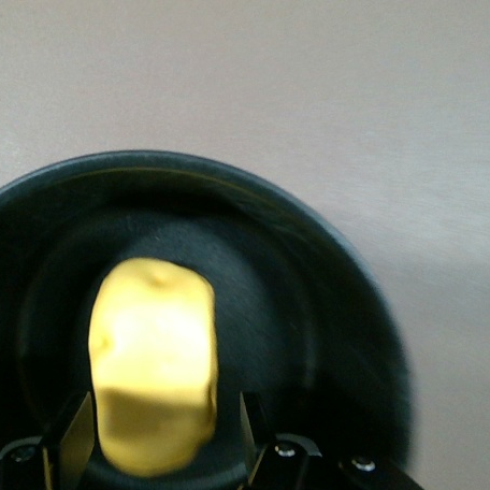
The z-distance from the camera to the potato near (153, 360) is 17 cm.
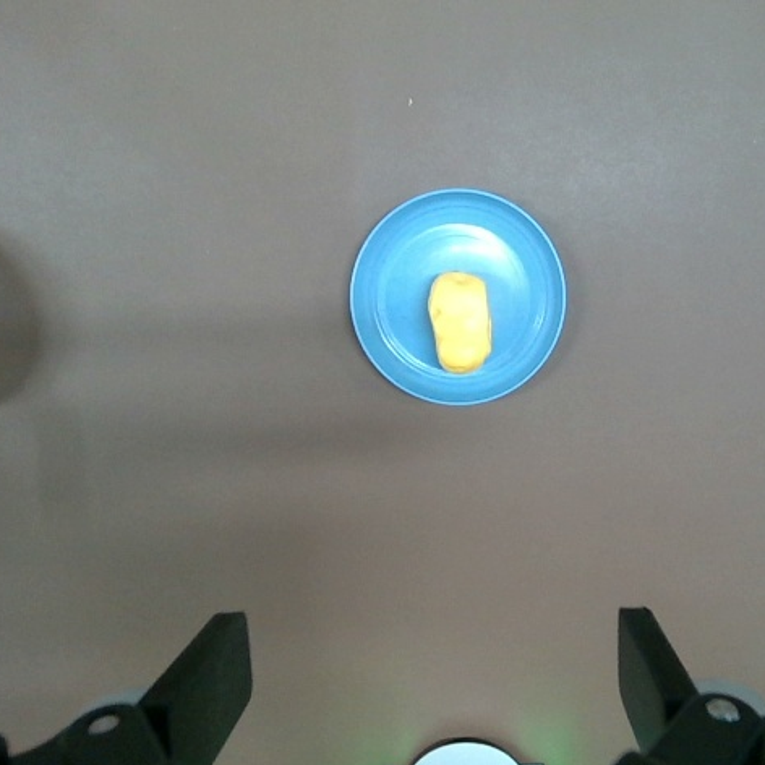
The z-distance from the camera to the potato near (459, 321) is 55 cm.
